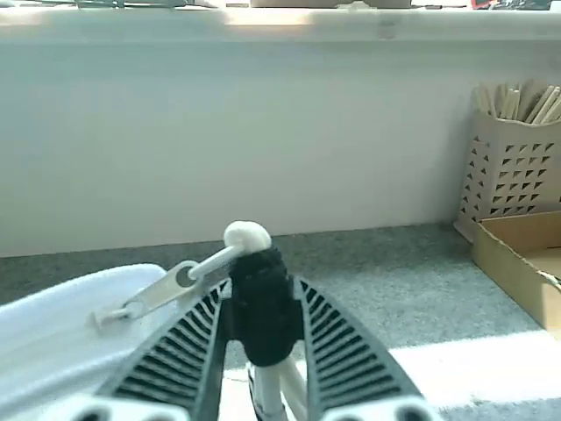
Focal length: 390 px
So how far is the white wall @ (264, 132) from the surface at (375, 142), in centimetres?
They're about 14.5cm apart.

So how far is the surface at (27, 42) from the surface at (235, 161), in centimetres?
They're about 23.5cm apart.

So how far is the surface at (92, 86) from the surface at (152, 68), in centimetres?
They're about 6.6cm apart.

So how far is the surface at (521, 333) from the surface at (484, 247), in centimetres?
They're about 11.7cm apart.

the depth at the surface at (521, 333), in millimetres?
Maybe 358mm.

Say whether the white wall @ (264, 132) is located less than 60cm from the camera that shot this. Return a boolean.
True

